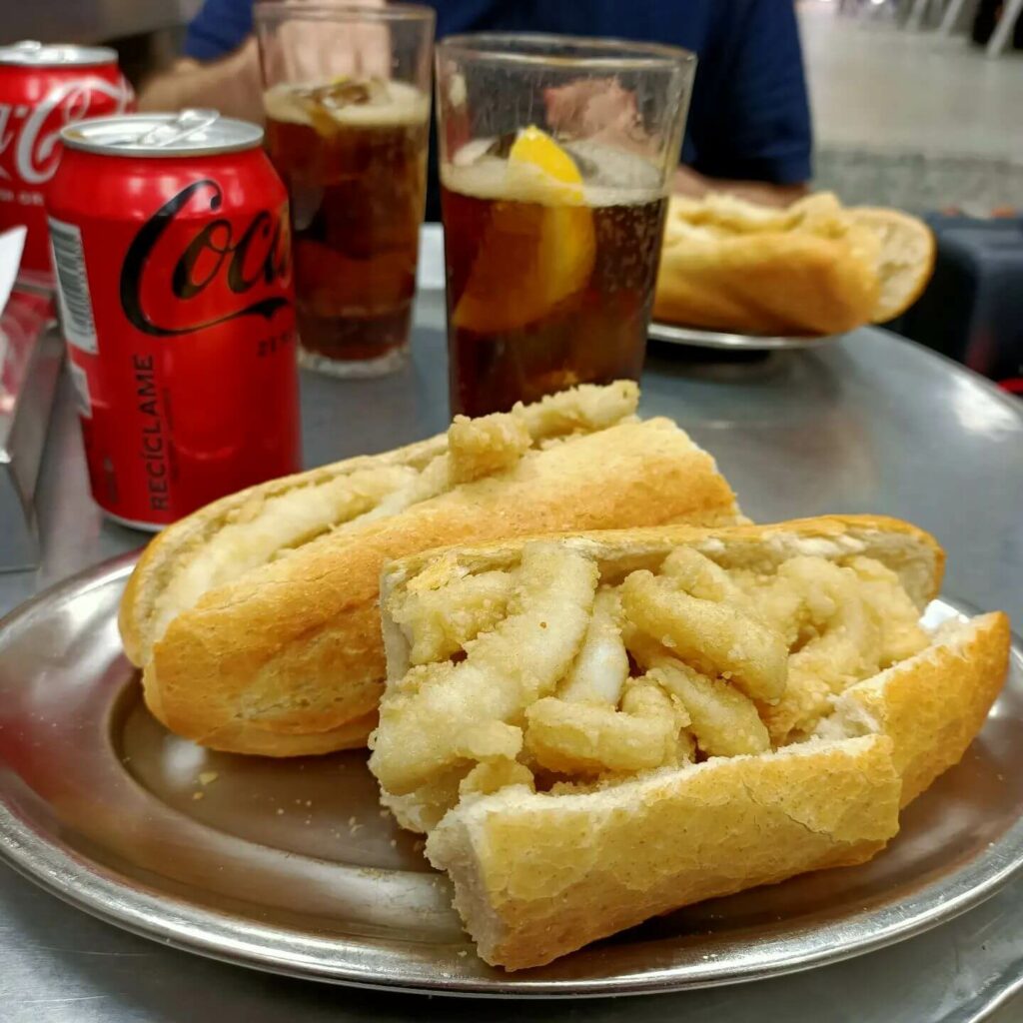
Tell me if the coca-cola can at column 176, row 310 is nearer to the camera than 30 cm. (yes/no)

no

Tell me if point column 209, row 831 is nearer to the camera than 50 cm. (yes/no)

yes

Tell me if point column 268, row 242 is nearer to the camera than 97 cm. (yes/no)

yes

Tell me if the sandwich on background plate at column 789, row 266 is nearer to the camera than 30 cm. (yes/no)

no

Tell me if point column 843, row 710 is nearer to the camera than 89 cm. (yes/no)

yes

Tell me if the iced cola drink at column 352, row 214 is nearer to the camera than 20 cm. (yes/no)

no

